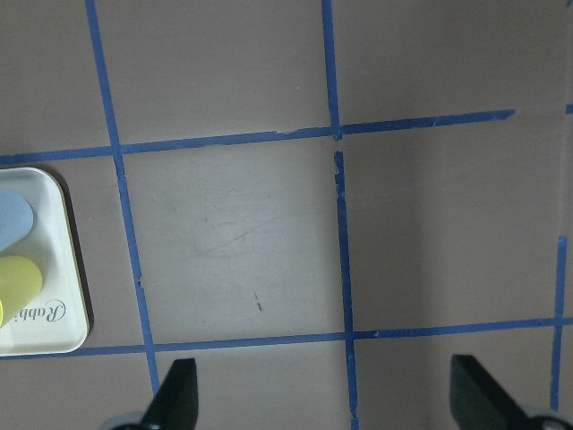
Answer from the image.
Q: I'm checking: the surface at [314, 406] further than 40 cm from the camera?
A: yes
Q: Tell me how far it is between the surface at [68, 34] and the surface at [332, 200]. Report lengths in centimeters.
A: about 32.6 cm
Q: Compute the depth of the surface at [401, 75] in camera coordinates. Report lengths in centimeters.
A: about 42.7 cm
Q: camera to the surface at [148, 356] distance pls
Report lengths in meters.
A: about 0.507 m
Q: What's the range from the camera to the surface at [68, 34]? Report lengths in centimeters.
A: about 42.9 cm
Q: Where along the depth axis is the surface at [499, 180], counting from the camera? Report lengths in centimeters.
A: about 44.6 cm
